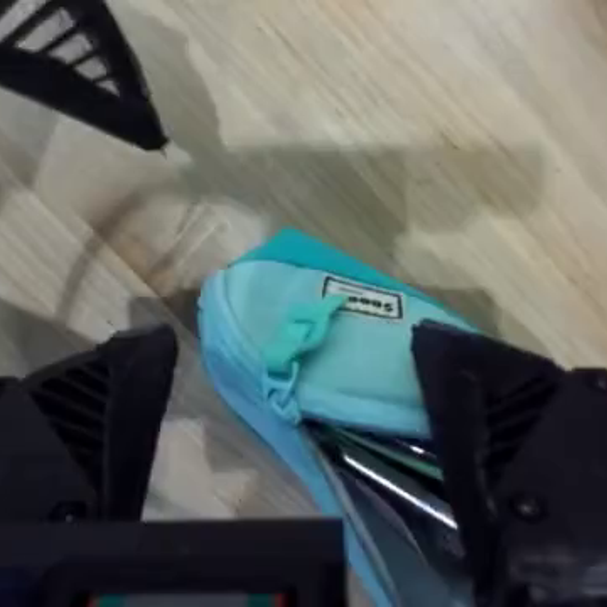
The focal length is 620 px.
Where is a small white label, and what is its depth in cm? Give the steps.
Position in the image: (376, 302)
Endpoints: (322, 289), (402, 308)
Apparent span = √((402 - 322)² + (308 - 289)²) = 82 px
True span ≈ 3.2 cm
Distance = focal length × true span / apparent span = 620 × 3.2 / 82 = 24.2 cm
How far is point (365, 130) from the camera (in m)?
0.275
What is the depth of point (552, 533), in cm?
10.4
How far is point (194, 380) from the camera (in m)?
0.289
